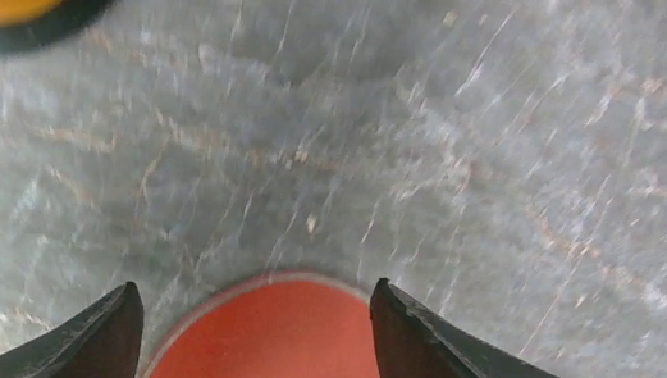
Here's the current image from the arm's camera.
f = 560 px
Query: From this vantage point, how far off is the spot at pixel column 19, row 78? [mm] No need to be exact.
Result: 132 mm
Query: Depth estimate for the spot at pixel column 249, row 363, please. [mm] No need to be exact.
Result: 172 mm
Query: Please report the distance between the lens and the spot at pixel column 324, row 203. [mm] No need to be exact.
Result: 172 mm
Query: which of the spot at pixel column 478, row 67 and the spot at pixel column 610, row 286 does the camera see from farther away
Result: the spot at pixel column 610, row 286
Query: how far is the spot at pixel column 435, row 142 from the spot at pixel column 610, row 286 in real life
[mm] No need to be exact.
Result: 101 mm
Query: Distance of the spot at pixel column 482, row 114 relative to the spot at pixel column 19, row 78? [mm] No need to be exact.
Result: 138 mm
